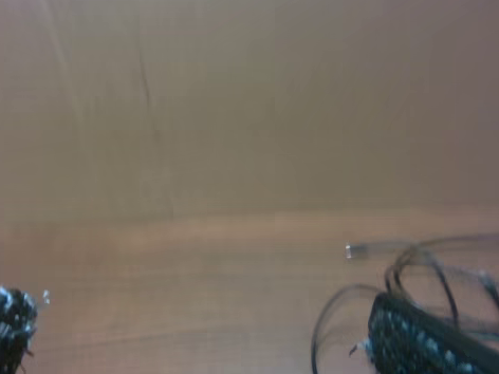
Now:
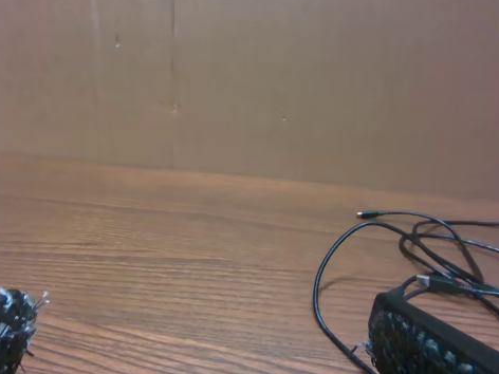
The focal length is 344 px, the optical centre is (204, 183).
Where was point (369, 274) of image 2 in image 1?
[359, 320]
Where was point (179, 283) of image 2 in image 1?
[198, 361]
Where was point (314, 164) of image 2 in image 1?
[301, 196]
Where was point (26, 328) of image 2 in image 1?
on the gripper
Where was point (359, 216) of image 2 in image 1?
[348, 250]
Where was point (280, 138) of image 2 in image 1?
[266, 180]
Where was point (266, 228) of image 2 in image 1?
[266, 281]
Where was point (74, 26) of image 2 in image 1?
[56, 113]
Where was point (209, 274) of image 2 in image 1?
[222, 345]
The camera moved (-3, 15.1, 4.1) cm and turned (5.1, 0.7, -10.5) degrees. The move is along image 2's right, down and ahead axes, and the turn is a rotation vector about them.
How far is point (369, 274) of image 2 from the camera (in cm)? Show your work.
In image 1: (359, 320)
Lens distortion: small
Corrected for the turn = (359, 320) rotated by (-5.1, -0.7, 10.5) degrees = (329, 383)
Shift in y = 383 − 274 = 109 px
Pixels from centre = 383 − 183 = 200 px
Depth = (focal length × move down − pixels from centre × move ahead) ÷ shift = (344 × 15.1 − 200 × 4.1) ÷ 109 = (5194.4 − 820) ÷ 109 = 4374.4 ÷ 109 = 40.1 cm
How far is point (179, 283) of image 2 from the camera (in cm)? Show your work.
In image 1: (198, 361)
Lens distortion: small
Corrected for the turn = (198, 361) rotated by (-5.1, -0.7, 10.5) degrees = (156, 397)
Shift in y = 397 − 283 = 114 px
Pixels from centre = 397 − 183 = 214 px
Depth = (focal length × move down − pixels from centre × move ahead) ÷ shift = (344 × 15.1 − 214 × 4.1) ÷ 114 = (5194.4 − 877.4) ÷ 114 = 4317 ÷ 114 = 37.9 cm
